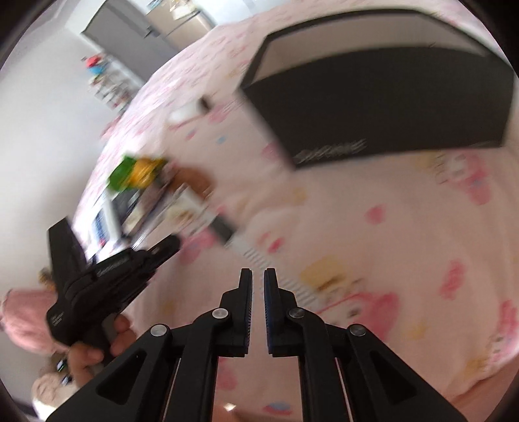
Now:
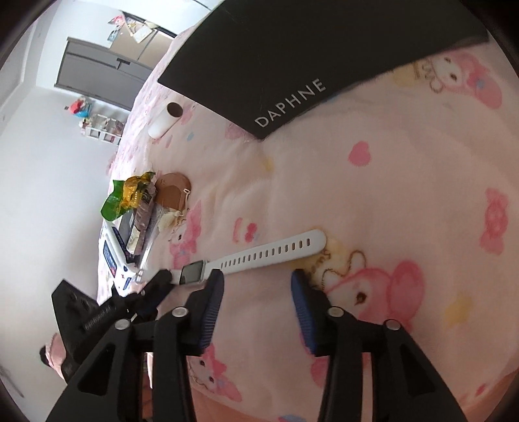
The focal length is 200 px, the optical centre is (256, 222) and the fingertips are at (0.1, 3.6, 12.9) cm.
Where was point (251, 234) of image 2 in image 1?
[275, 249]
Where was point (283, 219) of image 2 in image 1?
[305, 245]
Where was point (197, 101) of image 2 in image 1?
[254, 113]
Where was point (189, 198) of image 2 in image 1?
[209, 199]
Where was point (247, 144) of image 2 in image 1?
[281, 170]
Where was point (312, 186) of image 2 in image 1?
[334, 226]
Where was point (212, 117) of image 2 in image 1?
[249, 130]
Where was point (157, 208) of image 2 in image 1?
[167, 197]
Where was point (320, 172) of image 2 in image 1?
[343, 218]
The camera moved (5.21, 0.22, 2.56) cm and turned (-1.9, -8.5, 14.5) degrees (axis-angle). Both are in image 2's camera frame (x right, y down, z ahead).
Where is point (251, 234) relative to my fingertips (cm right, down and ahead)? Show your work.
In image 1: (275, 249)
Lens distortion: small
Corrected for the turn = (275, 249) rotated by (1.9, 8.5, -14.5) degrees = (311, 233)
Disparity in x = 311 - 251 = 60 px
Pixels from centre = 311 - 256 = 55 px
Depth = (focal length · move right - pixels from centre · move ahead) / disparity = (200 · 5.21 - 55 · 2.56) / 60 = (1042 - 140.8) / 60 = 901.2 / 60 = 15.0 cm
Right of the camera = (x - centre x) · depth / focal length = (251 - 256) · 15.0 / 200 = -0.4 cm
Down from the camera = (y - centre y) · depth / focal length = (234 - 222) · 15.0 / 200 = 0.9 cm
From the fingertips = (right, down, depth) - fingertips = (-0.4, 0.9, 15.0) - (0.1, 3.6, 12.9) = (-0.5, -2.7, 2.1) cm
Between the fingers? no
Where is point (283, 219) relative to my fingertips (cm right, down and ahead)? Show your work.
In image 1: (305, 245)
Lens distortion: small
Corrected for the turn = (305, 245) rotated by (1.9, 8.5, -14.5) degrees = (341, 222)
Disparity in x = 341 - 283 = 58 px
Pixels from centre = 341 - 256 = 85 px
Depth = (focal length · move right - pixels from centre · move ahead) / disparity = (200 · 5.21 - 85 · 2.56) / 58 = (1042 - 217.6) / 58 = 824.4 / 58 = 14.2 cm
Right of the camera = (x - centre x) · depth / focal length = (283 - 256) · 14.2 / 200 = 1.9 cm
Down from the camera = (y - centre y) · depth / focal length = (219 - 222) · 14.2 / 200 = -0.2 cm
From the fingertips = (right, down, depth) - fingertips = (1.9, -0.2, 14.2) - (0.1, 3.6, 12.9) = (1.8, -3.8, 1.3) cm
Between the fingers? no
